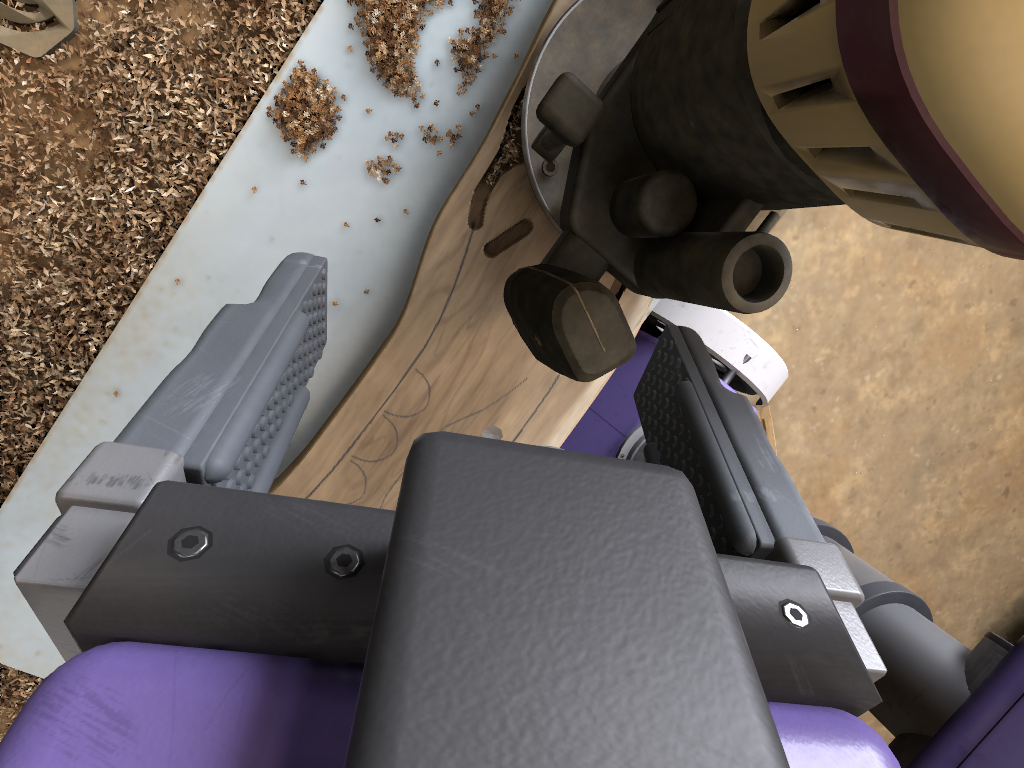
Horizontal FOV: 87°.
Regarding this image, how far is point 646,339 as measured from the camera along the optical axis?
3.161 ft

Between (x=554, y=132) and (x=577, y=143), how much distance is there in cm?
1.0

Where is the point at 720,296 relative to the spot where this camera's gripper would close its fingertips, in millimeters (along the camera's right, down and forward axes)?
(84, -18, 47)

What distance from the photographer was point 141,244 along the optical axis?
32.6 centimetres

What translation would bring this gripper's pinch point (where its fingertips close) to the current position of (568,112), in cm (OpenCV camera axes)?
(2.7, -8.9, 4.9)

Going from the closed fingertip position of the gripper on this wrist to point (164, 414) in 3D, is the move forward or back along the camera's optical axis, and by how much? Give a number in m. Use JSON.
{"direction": "back", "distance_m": 0.068}

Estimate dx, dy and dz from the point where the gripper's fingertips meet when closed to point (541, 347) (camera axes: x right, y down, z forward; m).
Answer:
(0.018, -0.001, 0.078)

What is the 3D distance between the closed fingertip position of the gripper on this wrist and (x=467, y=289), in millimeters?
188

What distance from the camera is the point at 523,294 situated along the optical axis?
0.236 metres

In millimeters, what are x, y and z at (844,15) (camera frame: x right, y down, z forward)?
(68, -75, 110)

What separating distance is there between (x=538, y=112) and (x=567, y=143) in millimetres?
16

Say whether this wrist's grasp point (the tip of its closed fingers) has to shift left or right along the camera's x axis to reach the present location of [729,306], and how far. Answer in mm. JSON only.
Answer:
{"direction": "right", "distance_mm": 88}

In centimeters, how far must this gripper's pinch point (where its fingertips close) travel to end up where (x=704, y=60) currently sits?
12.3

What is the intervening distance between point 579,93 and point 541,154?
53 millimetres

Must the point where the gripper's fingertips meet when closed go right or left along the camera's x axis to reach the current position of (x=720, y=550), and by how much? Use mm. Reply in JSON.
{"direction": "right", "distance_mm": 47}

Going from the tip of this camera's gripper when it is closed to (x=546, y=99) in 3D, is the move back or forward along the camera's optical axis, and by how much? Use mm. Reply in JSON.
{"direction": "forward", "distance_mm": 48}

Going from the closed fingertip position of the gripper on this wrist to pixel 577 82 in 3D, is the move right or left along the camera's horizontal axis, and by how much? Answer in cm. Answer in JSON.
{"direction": "right", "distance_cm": 3.0}

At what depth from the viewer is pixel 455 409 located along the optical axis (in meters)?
0.358

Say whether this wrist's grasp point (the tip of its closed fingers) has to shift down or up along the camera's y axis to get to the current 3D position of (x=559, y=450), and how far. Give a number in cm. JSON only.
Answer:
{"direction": "down", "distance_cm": 2.2}

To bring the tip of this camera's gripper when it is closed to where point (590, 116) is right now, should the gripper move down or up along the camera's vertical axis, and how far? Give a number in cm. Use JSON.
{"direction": "up", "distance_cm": 8.8}
